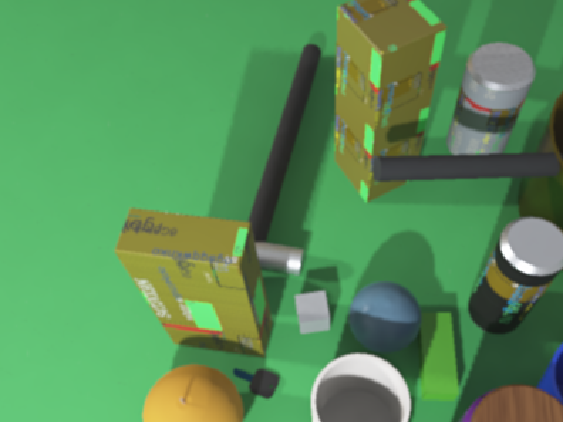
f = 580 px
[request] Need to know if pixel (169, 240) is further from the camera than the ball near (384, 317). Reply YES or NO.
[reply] NO.
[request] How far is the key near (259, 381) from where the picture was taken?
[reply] Roughly 53.5 cm.
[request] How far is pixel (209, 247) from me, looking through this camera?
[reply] It's 40.6 cm away.
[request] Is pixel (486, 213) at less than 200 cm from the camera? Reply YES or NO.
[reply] YES.
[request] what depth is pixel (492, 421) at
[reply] I'd say 39.3 cm.
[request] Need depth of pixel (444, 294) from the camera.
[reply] Approximately 57.4 cm.
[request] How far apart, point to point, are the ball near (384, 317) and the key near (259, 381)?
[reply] About 13.5 cm apart.
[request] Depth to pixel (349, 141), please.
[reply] Approximately 61.0 cm.
